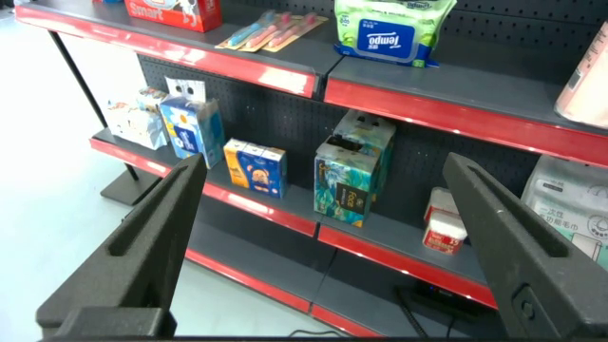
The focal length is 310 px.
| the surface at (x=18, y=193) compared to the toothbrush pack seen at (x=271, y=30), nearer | the toothbrush pack seen at (x=271, y=30) |
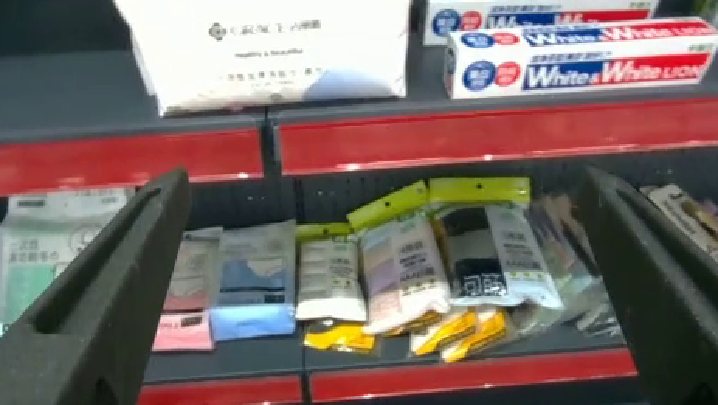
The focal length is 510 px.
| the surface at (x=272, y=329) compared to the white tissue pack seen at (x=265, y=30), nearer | the white tissue pack seen at (x=265, y=30) |
